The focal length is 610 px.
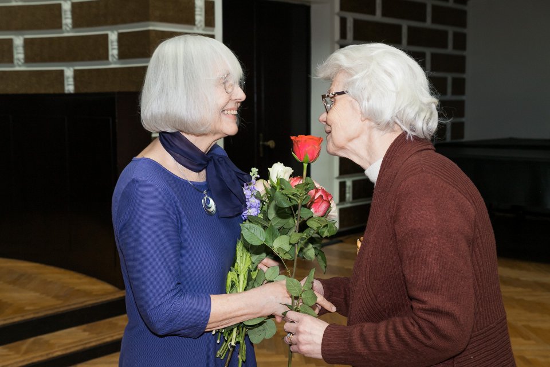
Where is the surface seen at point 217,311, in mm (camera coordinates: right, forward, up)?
(-151, 1616, -340)

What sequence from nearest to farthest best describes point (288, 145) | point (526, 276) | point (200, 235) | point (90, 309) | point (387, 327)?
1. point (387, 327)
2. point (200, 235)
3. point (90, 309)
4. point (526, 276)
5. point (288, 145)

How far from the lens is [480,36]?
30.4ft

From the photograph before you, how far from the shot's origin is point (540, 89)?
8898mm

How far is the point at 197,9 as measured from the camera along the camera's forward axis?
5.28 meters

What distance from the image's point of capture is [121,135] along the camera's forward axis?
4.89 metres

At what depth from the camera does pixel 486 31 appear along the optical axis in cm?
921

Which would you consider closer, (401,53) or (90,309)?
(401,53)

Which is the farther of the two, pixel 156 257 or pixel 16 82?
pixel 16 82

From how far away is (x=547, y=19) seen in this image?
871 centimetres

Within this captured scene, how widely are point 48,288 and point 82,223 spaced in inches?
24.4

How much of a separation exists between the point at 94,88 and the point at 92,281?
1722 mm

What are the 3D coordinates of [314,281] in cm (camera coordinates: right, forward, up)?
(12, 192, -31)

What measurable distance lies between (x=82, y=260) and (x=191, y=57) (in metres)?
4.15

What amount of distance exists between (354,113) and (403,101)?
0.14 meters

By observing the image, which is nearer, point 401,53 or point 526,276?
point 401,53

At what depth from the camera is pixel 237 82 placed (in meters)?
1.80

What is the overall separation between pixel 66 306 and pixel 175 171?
3213 millimetres

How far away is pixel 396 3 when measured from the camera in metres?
7.77

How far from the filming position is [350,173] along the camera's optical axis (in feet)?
24.5

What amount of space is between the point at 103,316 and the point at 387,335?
353 cm

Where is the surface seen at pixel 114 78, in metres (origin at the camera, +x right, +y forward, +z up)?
(-1.39, 5.30, 0.92)

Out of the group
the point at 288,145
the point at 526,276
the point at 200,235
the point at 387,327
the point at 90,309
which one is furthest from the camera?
the point at 288,145
